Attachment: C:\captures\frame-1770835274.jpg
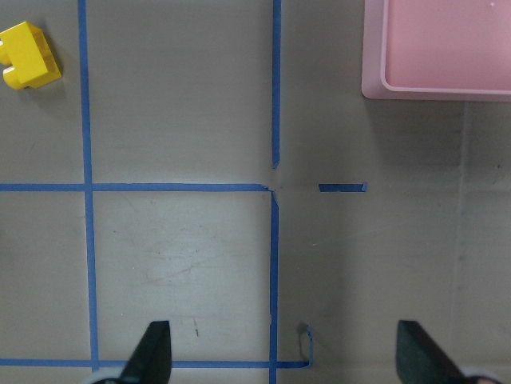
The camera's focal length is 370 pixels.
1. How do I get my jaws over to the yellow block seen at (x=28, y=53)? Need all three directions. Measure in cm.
Left by 28.2 cm, up by 18.8 cm, forward by 29.1 cm.
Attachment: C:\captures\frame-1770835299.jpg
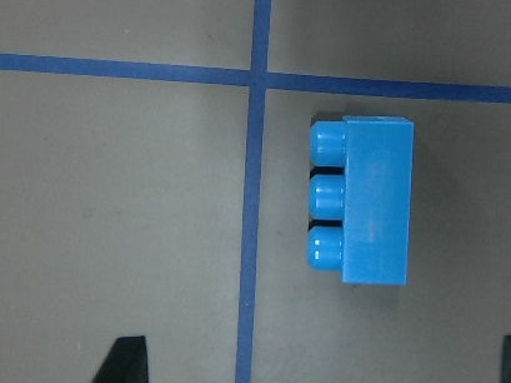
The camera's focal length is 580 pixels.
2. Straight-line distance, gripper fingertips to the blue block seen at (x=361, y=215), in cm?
~17.5 cm.
